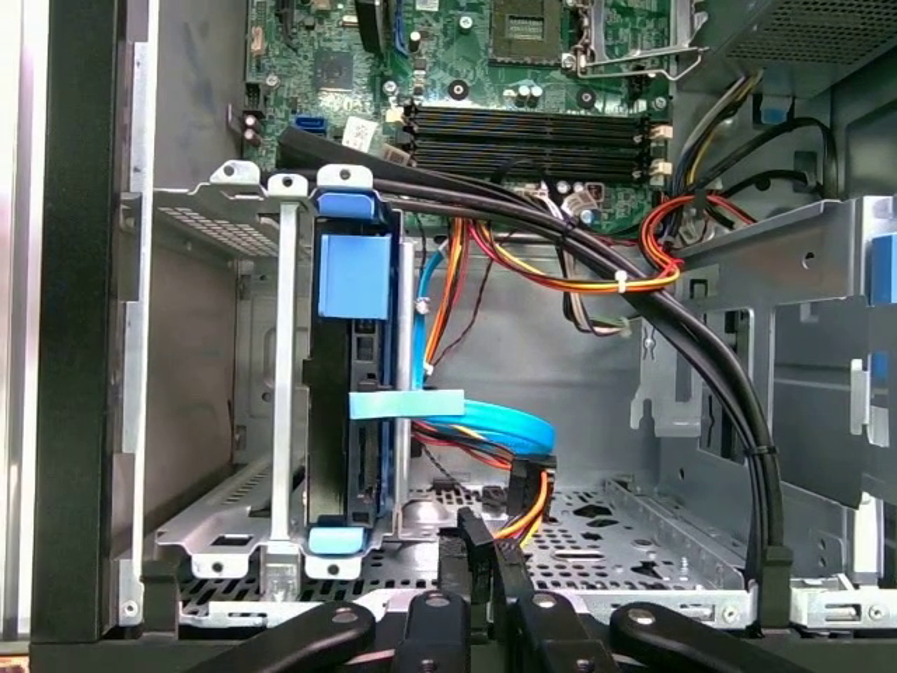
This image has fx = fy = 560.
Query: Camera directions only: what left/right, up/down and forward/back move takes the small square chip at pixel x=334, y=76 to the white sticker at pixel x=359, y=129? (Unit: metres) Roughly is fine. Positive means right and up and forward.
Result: [0.03, -0.06, -0.07]
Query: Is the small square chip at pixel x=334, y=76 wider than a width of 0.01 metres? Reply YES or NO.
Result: YES
